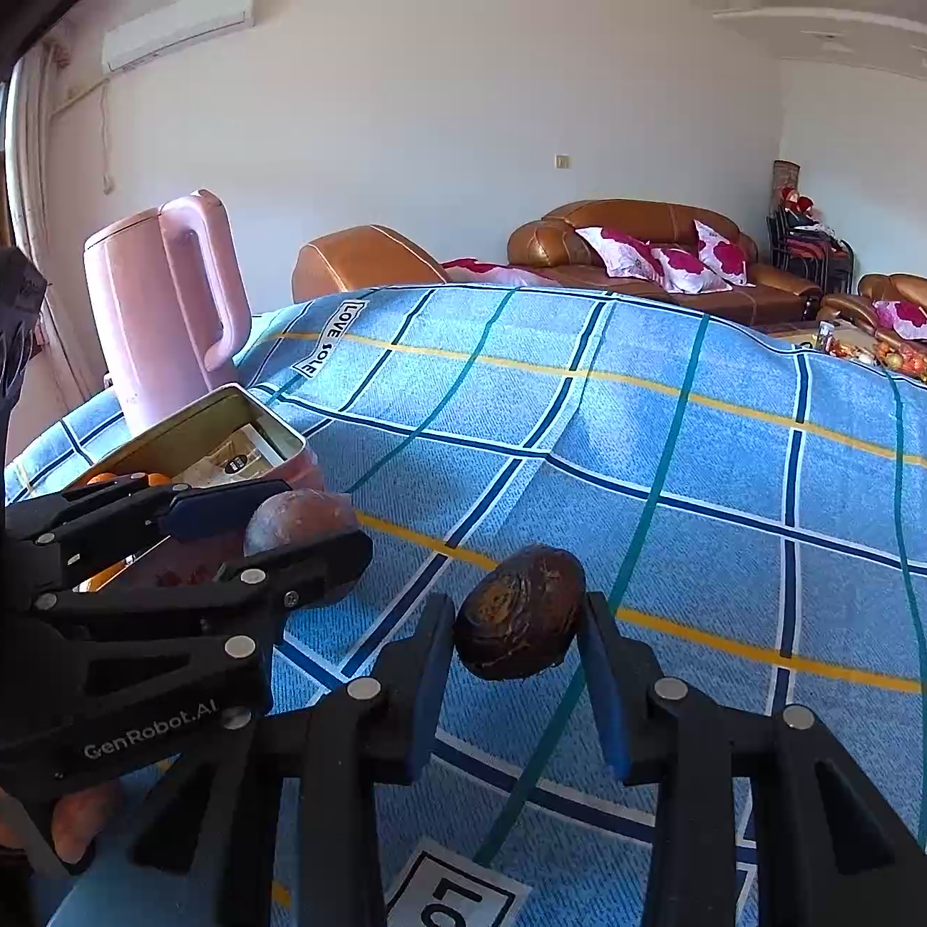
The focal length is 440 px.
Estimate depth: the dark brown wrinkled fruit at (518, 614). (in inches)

4.2 inches

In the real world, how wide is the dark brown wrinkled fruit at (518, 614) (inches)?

1.2 inches

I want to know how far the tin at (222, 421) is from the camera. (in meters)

0.261 meters

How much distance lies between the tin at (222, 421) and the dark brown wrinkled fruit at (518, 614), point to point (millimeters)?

272 millimeters

